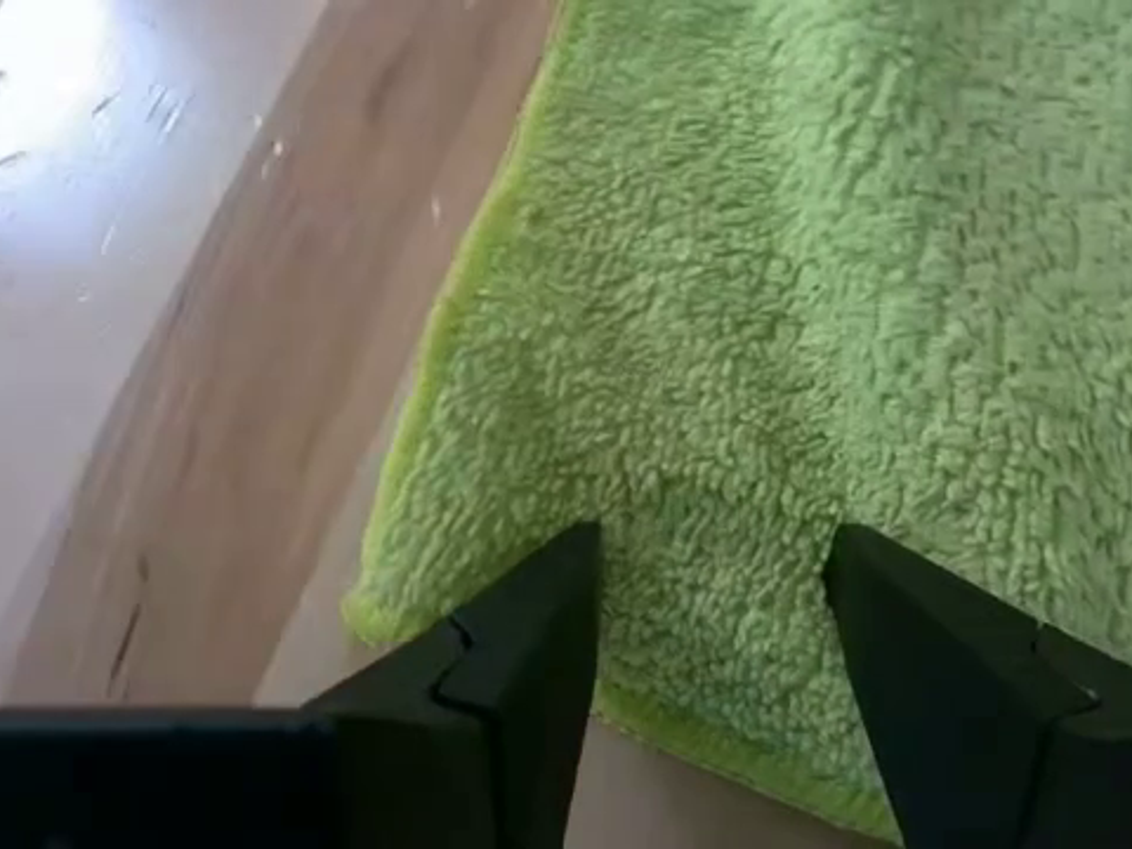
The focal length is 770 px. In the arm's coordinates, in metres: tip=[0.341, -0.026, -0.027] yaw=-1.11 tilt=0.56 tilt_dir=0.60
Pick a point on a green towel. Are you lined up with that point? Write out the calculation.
Green towel: pixel (932, 270)
Where the gripper would land: (734, 563)
Offset right in the picture ≈ 0.029 m
Offset up in the picture ≈ 0.040 m
Picture right, in the arm's axes = (cos(yaw), sin(yaw)) = (cos(-1.11), sin(-1.11)) = (0.445, -0.896)
Picture up, in the arm's axes = (-sin(yaw), cos(yaw)) = (0.896, 0.445)
Move = offset right × picture right + offset up × picture up = 0.029 × (0.445, -0.896) + 0.040 × (0.896, 0.445) = (0.049, -0.008) m
Goal = tip + move = (0.341, -0.026) + (0.049, -0.008) = (0.390, -0.034) m
Length of the move = √(0.049² + (-0.008)²) = 0.050 m
Lined up (within 0.02 m)? 0.050 ≥ 0.02, so no
